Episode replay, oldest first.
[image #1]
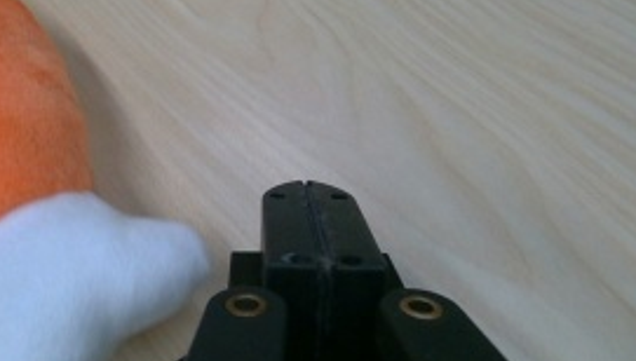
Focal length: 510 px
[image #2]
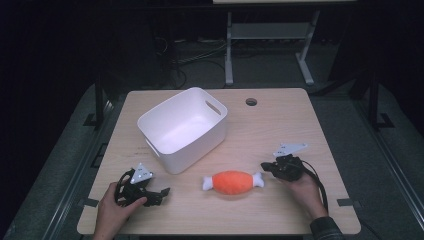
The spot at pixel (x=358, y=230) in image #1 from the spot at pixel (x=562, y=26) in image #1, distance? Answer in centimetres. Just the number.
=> 13.7
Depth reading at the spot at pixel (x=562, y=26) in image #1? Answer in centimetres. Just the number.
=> 18.3
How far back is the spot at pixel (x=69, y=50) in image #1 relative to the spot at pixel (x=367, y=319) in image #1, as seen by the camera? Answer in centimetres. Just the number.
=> 8.5
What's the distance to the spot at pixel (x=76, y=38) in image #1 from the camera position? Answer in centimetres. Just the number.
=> 16.4
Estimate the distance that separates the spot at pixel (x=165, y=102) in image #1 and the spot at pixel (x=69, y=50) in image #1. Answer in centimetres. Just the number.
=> 4.1
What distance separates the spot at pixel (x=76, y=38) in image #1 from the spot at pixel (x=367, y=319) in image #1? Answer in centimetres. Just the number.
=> 14.3
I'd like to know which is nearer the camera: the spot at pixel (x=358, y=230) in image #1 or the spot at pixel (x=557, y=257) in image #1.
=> spot at pixel (x=358, y=230) in image #1
